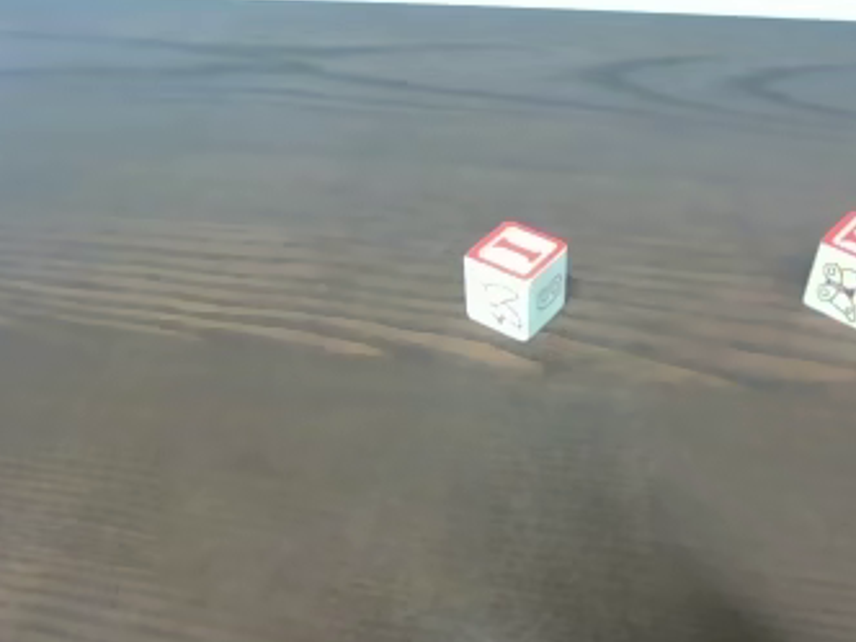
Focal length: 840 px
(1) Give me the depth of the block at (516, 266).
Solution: 0.314 metres
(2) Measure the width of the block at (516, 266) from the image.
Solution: 0.039 metres
